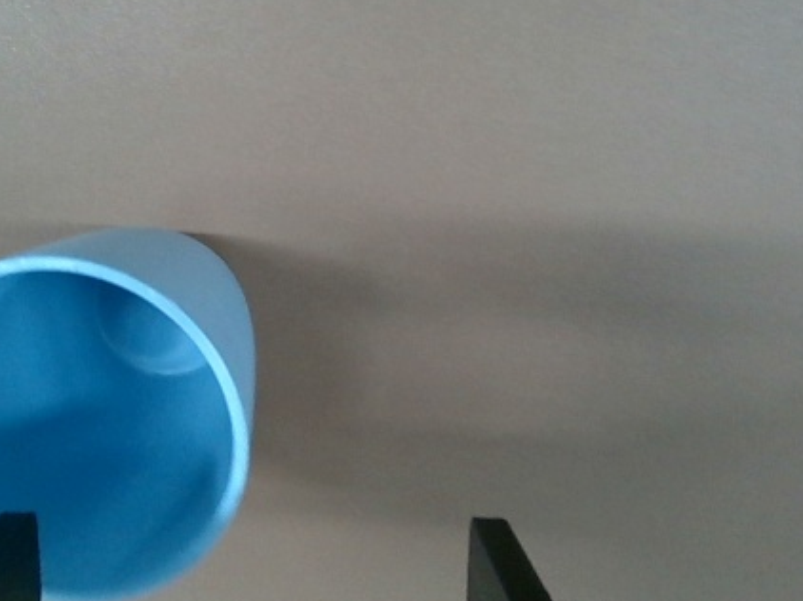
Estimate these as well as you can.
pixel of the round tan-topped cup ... no round tan-topped cup in this image
